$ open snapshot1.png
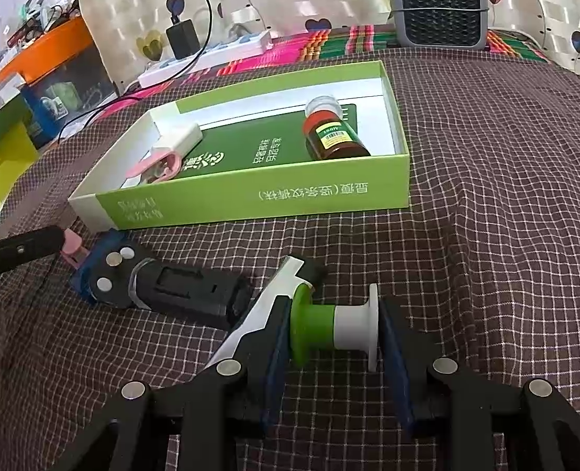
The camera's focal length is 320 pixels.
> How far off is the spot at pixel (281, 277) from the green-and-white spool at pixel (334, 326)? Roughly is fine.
2 inches.
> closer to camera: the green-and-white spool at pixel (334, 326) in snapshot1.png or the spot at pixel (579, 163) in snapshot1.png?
The green-and-white spool at pixel (334, 326) in snapshot1.png.
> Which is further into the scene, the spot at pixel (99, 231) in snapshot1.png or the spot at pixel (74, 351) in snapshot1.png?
The spot at pixel (99, 231) in snapshot1.png.
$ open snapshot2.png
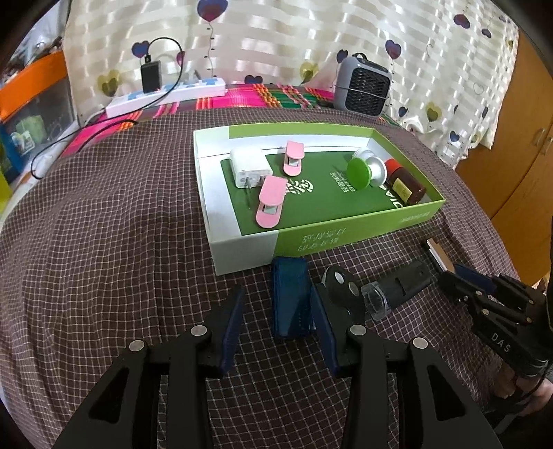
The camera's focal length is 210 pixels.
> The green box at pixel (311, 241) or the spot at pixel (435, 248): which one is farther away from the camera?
The spot at pixel (435, 248).
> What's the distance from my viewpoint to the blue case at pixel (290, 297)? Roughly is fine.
5 inches.
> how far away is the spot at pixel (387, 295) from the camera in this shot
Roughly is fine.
5 inches.
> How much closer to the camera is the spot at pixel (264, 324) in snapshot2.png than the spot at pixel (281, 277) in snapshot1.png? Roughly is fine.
1 inch.
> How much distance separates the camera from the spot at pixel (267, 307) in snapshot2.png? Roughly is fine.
5 inches.
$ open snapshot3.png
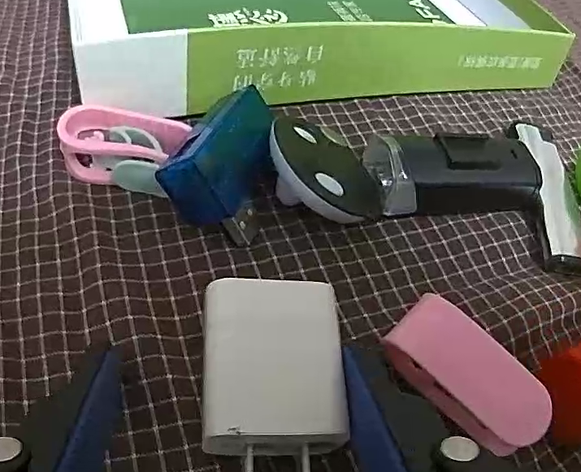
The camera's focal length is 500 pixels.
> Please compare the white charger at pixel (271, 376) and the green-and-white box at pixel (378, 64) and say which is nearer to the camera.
The white charger.
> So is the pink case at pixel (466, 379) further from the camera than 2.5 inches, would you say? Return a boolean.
True
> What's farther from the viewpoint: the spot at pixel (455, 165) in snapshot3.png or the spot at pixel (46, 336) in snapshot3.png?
The spot at pixel (455, 165) in snapshot3.png.
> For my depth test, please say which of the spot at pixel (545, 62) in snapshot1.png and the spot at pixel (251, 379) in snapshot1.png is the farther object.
The spot at pixel (545, 62) in snapshot1.png.
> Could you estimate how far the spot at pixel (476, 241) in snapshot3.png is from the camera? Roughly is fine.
7 inches.
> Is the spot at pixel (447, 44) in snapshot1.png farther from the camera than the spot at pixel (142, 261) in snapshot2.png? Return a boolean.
True
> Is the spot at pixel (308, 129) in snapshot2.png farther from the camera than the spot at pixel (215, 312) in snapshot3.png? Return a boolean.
True
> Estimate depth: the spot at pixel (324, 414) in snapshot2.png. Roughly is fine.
4 inches.
